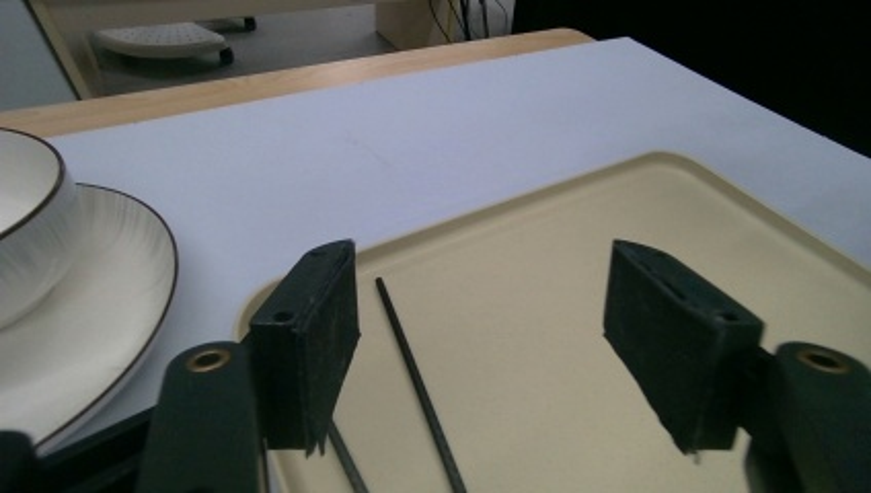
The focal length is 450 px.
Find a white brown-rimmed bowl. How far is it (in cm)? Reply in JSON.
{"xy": [40, 210], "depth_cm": 18.9}
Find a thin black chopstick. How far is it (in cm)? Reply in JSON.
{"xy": [440, 438], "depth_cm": 20.4}
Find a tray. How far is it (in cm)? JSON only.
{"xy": [498, 276], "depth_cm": 27.9}
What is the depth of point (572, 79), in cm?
49.4
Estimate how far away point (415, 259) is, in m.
0.28
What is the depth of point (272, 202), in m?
0.31
